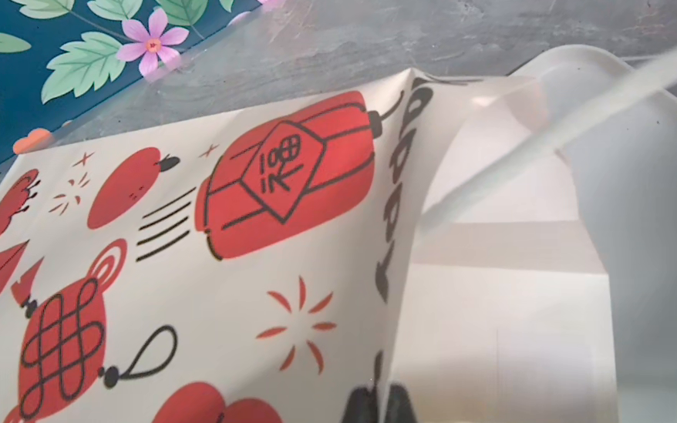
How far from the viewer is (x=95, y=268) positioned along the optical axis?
0.634 feet

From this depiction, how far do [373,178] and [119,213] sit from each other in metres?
0.12

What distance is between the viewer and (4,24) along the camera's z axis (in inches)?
16.16

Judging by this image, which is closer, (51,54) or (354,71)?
(354,71)

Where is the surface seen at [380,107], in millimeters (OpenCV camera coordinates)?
(12, -29, 146)

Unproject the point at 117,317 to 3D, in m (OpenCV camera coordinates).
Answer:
(-0.065, 0.028, 0.170)

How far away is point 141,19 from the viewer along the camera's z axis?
456 mm

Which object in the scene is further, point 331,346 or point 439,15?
point 439,15

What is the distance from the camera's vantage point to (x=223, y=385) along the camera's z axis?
13.3 centimetres

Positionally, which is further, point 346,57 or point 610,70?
point 346,57

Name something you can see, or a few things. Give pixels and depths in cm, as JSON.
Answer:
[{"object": "red-printed paper bag", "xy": [153, 295], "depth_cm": 16.4}]

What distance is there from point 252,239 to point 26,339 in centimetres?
9.7

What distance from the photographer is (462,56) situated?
378 millimetres

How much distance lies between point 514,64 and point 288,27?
0.20 meters

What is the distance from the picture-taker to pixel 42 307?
20.0 centimetres

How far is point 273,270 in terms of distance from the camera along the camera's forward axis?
0.14 m

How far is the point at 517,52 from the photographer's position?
14.37 inches

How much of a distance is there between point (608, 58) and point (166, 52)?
0.38 metres
